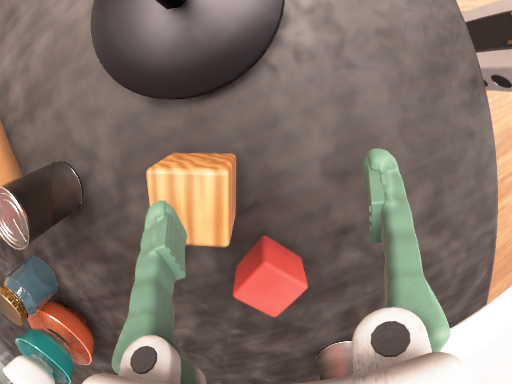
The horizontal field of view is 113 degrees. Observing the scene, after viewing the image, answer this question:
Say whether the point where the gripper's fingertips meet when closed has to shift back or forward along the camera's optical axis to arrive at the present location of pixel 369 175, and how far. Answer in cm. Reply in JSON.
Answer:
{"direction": "back", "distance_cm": 3.0}

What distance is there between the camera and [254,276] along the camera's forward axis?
8.27 inches

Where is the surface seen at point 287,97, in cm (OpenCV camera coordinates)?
(2.7, -8.0, 20.9)

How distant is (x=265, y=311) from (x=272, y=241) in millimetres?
68

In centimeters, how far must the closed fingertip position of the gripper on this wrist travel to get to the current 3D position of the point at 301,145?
10.3

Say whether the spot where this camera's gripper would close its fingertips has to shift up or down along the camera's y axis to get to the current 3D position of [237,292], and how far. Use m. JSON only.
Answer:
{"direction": "down", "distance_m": 0.086}

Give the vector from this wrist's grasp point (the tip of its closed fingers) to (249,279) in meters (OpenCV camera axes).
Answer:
(-0.012, 0.071, 0.077)

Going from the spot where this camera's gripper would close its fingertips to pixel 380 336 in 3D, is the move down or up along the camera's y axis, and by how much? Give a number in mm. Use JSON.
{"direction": "down", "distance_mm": 29}

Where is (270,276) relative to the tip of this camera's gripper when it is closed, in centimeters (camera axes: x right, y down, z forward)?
(0.6, 6.8, 7.4)

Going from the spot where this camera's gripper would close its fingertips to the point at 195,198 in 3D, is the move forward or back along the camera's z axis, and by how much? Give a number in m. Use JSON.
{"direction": "forward", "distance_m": 0.041}

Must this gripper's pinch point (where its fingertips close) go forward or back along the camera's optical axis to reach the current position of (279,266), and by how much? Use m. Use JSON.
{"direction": "forward", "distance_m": 0.078}

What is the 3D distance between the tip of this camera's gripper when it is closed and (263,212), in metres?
0.110

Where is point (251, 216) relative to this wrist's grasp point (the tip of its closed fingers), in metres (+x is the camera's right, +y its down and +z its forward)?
(-0.011, 0.020, 0.110)

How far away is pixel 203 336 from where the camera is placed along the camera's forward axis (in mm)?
307

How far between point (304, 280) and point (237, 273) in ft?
0.217

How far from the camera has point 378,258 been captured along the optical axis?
0.262 meters

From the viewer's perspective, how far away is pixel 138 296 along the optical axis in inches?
3.29

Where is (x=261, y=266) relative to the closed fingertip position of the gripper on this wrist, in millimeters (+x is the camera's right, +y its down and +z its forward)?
(-2, 58, 72)

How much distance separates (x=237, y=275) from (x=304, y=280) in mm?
65

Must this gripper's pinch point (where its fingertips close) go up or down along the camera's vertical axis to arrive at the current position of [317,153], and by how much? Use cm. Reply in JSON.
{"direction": "up", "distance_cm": 3.7}
